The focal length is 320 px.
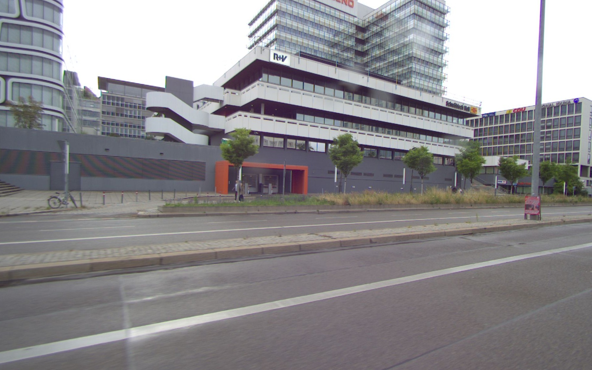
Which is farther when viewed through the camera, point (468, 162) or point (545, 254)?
point (468, 162)

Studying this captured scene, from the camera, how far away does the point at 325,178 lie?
49122mm

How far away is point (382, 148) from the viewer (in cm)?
5781

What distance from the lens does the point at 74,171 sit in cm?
3315

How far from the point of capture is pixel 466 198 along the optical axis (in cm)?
3243

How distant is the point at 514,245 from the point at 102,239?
37.8 ft

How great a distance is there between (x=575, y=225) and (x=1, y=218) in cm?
2521

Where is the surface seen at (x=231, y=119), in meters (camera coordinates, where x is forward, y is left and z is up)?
(42.05, 8.33, 8.17)

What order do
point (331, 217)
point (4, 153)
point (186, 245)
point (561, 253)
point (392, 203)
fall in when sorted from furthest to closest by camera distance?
1. point (4, 153)
2. point (392, 203)
3. point (331, 217)
4. point (561, 253)
5. point (186, 245)

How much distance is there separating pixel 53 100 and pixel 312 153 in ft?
118

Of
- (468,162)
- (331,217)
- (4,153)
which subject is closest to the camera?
(331,217)

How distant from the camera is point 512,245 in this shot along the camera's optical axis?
869 cm

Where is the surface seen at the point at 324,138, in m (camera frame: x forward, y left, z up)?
(48.40, -4.35, 6.70)

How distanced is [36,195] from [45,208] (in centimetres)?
900

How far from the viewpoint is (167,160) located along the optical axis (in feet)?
123

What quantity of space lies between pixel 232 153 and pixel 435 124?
4772 centimetres

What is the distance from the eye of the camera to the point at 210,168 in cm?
4008

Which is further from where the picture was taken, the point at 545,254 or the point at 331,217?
the point at 331,217

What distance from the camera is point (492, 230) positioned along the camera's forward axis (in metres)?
12.5

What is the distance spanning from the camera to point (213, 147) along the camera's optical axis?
4021 centimetres

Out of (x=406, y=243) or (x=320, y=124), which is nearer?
(x=406, y=243)

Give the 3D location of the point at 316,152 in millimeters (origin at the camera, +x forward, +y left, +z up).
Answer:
(48096, -3018, 4626)

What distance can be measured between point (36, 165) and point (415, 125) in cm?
5221
